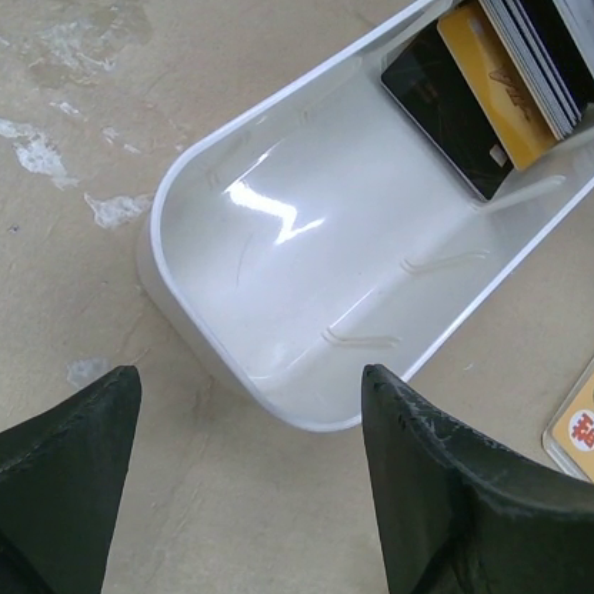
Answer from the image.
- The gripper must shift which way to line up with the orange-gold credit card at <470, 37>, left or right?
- That's right.
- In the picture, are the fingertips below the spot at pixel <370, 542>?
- No.
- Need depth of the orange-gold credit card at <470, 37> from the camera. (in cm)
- Its depth is about 27.7cm.
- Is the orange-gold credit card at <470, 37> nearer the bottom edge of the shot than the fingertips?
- No.
